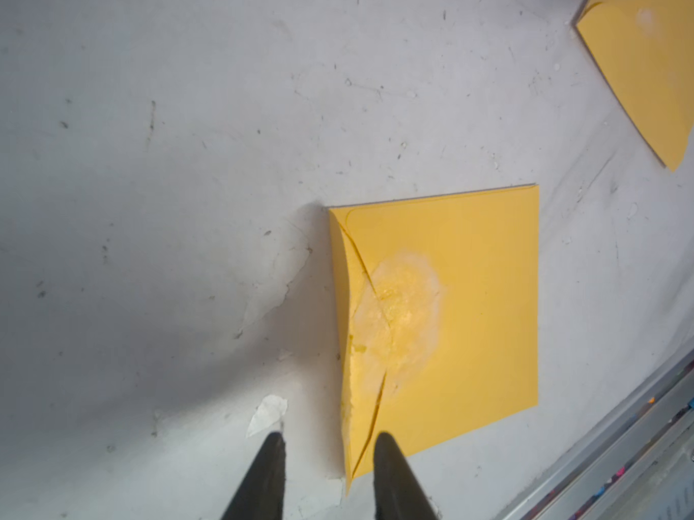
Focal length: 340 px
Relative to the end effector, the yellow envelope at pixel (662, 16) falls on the right.
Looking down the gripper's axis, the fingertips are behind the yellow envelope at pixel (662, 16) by six inches.
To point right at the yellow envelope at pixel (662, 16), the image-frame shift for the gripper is up.
